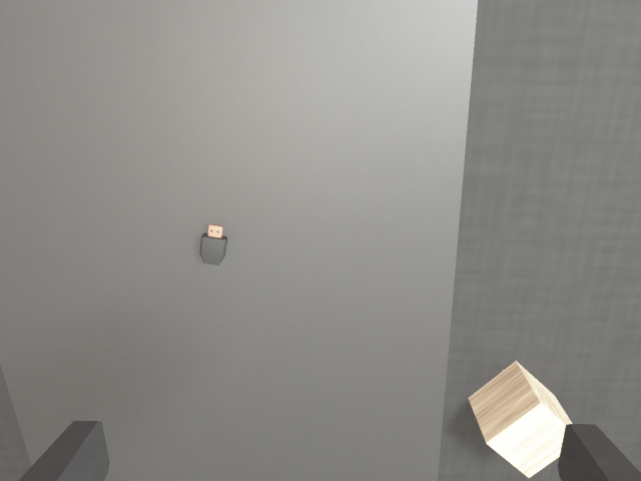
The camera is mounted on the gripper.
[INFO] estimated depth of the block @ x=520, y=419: 0.31 m
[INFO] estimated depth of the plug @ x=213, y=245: 0.30 m
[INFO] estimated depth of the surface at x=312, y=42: 0.27 m
